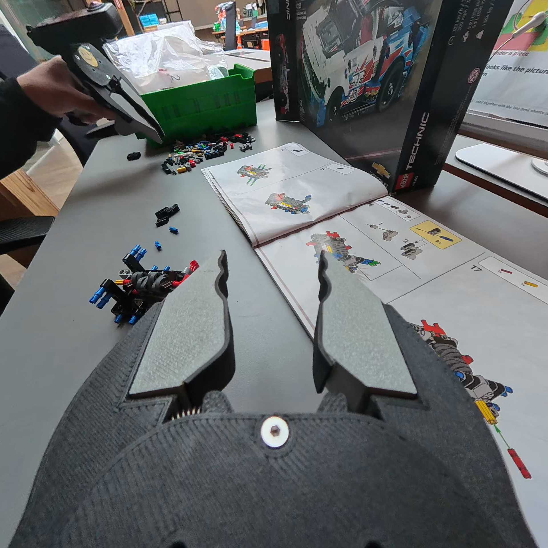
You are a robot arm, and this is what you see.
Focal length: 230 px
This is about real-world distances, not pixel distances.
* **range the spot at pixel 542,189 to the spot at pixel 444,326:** 254 mm.
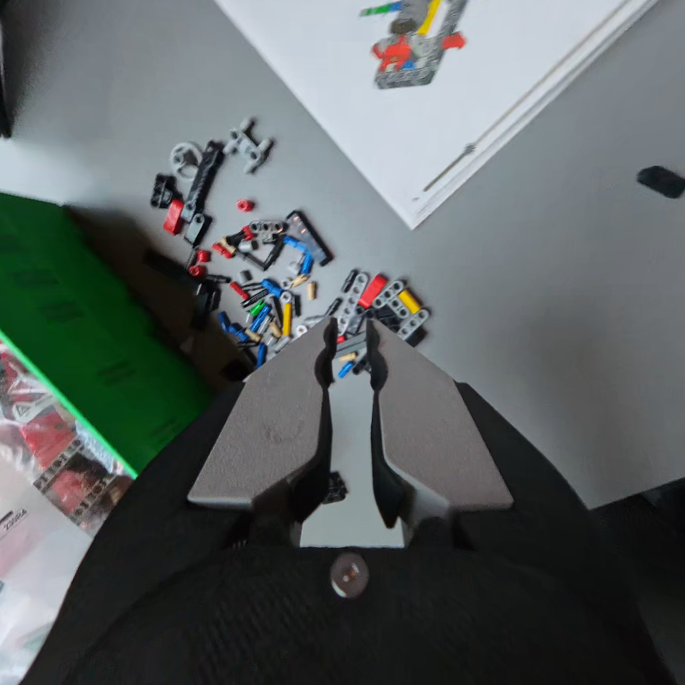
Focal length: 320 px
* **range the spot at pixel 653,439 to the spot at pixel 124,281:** 403 mm.
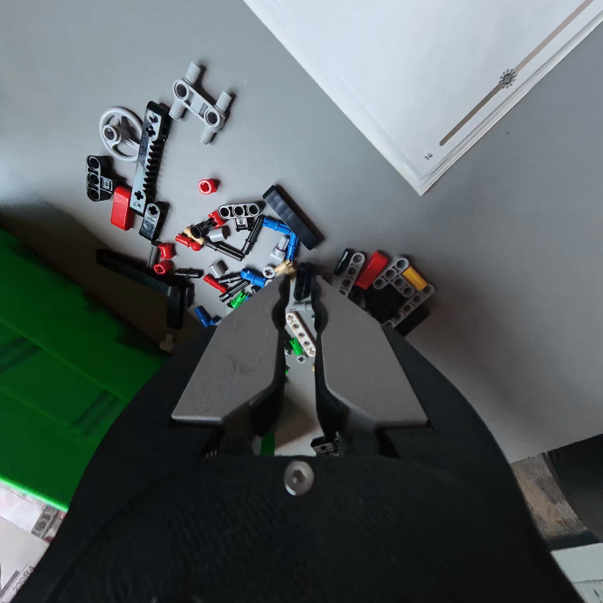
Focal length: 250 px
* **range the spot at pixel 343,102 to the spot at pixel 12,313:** 197 mm.
